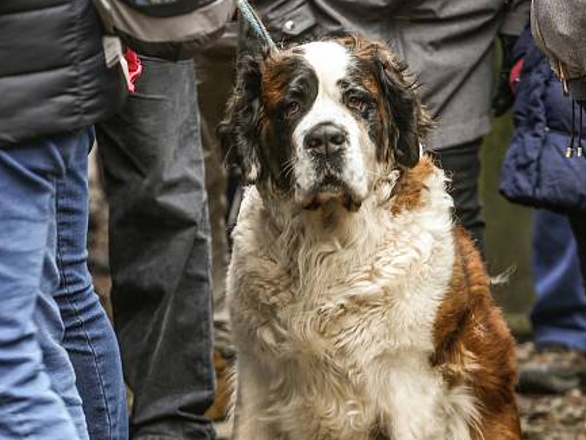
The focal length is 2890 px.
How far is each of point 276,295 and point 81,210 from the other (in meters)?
1.84

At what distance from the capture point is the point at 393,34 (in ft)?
30.4

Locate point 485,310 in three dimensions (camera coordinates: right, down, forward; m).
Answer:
(0.56, 0.27, 8.48)

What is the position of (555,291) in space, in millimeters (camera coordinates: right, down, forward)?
(1359, 371, 14976)

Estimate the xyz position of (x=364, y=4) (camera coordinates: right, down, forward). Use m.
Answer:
(0.23, -0.68, 9.09)

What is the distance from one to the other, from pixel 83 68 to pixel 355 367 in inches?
108

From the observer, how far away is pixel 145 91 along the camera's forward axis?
351 inches

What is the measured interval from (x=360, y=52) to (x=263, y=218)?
1.90 feet

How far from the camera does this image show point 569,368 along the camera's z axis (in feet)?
46.7

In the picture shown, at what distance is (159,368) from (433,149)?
113 centimetres

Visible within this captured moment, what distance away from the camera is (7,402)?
17.4 ft

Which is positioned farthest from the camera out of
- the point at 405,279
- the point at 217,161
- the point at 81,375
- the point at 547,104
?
the point at 217,161

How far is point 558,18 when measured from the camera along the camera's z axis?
687cm

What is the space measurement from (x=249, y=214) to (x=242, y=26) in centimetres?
122

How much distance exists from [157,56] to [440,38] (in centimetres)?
394

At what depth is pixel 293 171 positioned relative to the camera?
794 cm

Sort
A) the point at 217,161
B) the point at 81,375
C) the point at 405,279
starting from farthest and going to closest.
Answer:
the point at 217,161, the point at 405,279, the point at 81,375

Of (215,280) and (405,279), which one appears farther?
(215,280)

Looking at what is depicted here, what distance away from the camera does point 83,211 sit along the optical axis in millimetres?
6322

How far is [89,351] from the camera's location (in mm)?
6668

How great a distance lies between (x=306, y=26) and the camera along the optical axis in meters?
9.10

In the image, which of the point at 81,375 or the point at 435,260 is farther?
the point at 435,260
